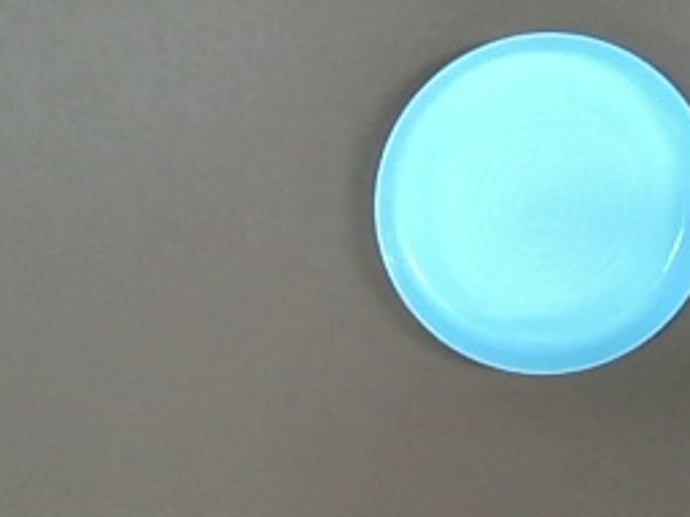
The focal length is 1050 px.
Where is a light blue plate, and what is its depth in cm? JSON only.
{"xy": [545, 181], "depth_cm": 57.9}
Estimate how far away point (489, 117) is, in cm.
57.4
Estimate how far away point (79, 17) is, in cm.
56.9
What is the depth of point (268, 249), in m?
0.586
